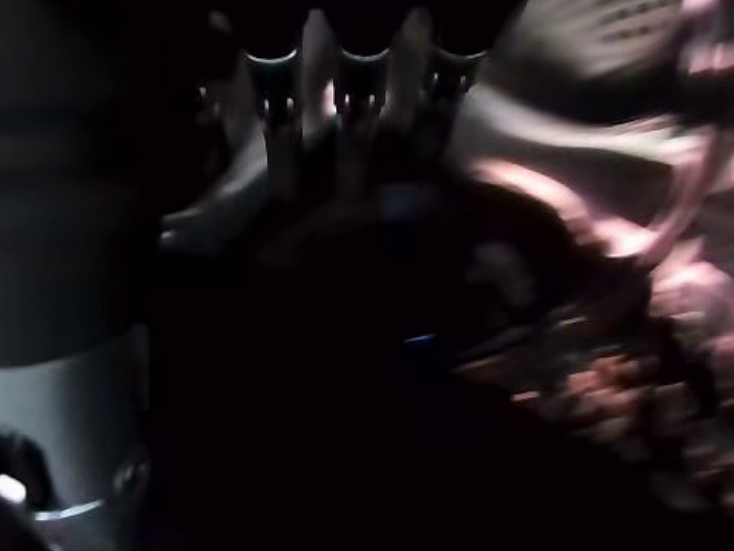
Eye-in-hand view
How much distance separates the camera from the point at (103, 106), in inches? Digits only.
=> 1.9
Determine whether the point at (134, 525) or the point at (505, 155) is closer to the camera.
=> point at (134, 525)
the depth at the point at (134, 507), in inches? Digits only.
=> 3.2
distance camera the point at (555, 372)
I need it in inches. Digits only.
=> 5.6
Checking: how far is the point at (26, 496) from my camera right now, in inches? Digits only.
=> 2.7
